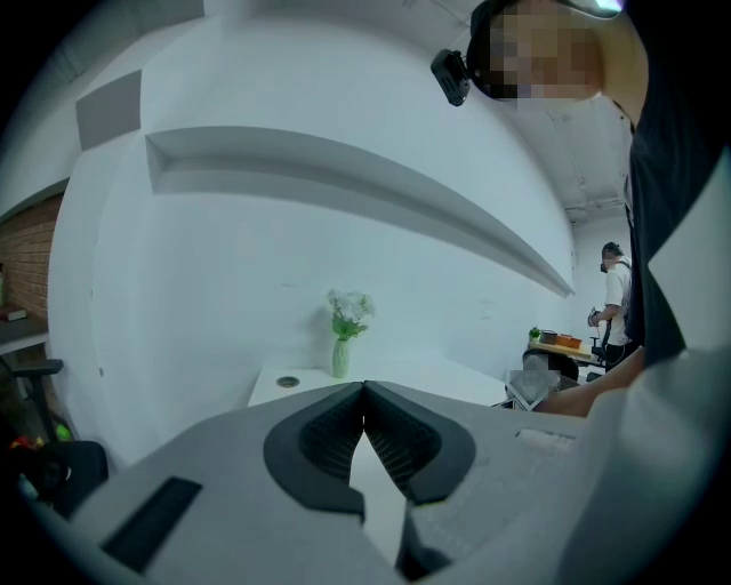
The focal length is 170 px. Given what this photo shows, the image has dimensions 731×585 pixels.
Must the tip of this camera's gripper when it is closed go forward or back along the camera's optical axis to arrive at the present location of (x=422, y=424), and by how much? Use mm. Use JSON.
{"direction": "back", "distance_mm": 51}

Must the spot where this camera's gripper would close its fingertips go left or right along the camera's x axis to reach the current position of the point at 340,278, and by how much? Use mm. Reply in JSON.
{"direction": "left", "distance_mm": 96}

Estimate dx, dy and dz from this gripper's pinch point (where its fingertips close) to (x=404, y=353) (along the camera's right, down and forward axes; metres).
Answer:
(0.163, 0.216, 0.611)

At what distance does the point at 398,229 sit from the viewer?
688 millimetres

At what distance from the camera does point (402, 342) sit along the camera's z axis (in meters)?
0.71

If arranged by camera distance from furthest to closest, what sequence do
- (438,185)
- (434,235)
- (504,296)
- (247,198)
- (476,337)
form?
(504,296)
(476,337)
(434,235)
(438,185)
(247,198)

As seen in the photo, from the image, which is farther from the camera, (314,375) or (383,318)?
(383,318)

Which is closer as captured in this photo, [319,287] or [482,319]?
[319,287]

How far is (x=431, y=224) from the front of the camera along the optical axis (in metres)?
0.76

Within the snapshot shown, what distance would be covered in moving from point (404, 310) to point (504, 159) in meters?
1.35

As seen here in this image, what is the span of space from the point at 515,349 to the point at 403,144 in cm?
174.5

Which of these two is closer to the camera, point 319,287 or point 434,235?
point 319,287

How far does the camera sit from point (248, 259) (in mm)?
491

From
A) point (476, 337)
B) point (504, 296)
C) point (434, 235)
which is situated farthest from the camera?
point (504, 296)

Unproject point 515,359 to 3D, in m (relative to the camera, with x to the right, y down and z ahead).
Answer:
(1.380, 0.621, 1.234)

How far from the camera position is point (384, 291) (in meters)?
0.67

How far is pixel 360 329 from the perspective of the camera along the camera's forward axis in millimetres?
535

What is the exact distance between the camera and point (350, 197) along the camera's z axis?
60.9 centimetres

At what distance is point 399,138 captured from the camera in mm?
507

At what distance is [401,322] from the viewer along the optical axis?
0.71 m

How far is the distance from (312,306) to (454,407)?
1.818ft

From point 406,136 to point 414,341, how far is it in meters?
0.85

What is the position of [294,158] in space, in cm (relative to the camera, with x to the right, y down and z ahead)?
(-25.5, -47.7, 49.6)

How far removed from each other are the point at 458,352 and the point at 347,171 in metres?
1.03

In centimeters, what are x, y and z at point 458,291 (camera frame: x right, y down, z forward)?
(48.6, -0.1, 84.0)

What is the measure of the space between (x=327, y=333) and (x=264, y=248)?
1.178 ft

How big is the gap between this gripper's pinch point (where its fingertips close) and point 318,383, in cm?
46.7
